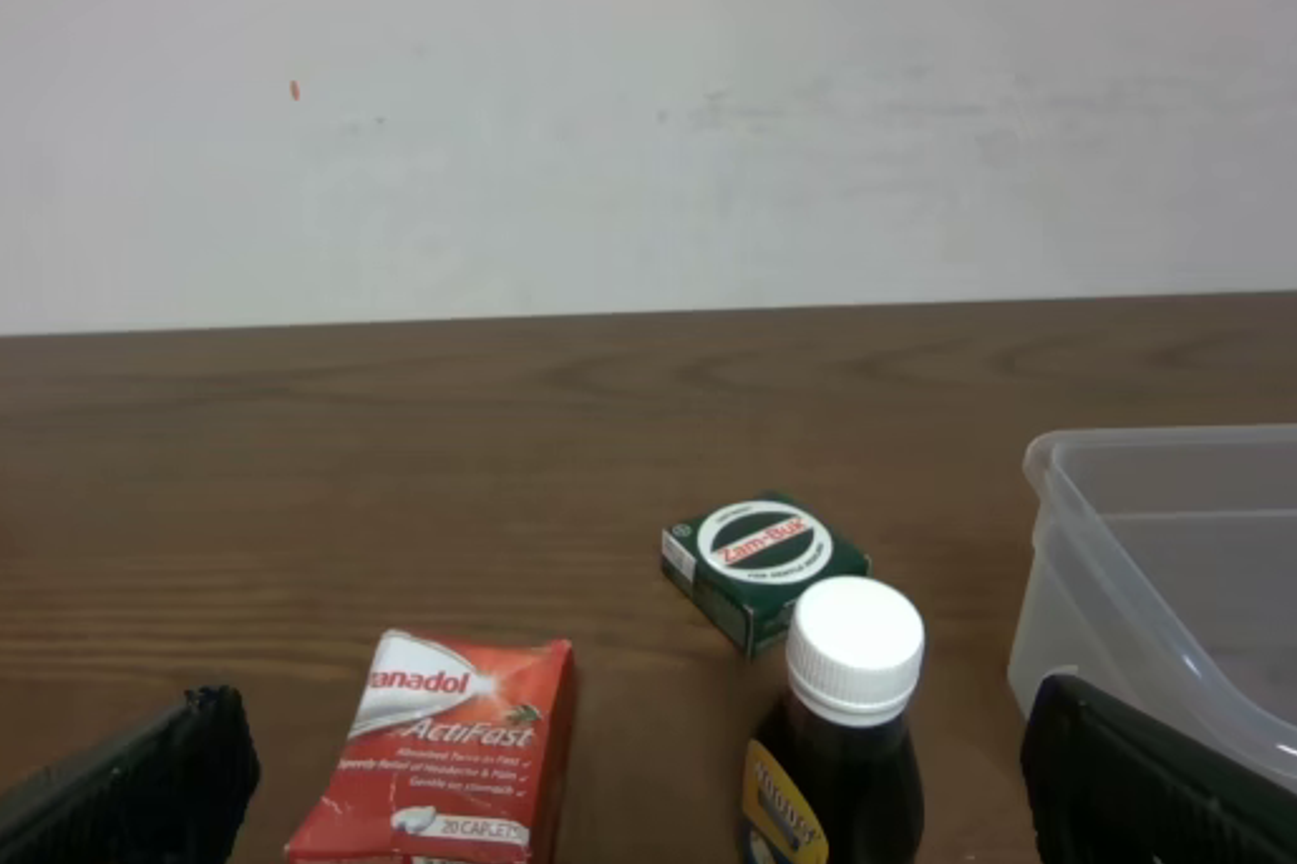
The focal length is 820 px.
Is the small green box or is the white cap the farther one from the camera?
the small green box
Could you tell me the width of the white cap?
29 millimeters
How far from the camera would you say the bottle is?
198 millimeters
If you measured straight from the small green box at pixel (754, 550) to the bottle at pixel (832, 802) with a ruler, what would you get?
151 millimeters
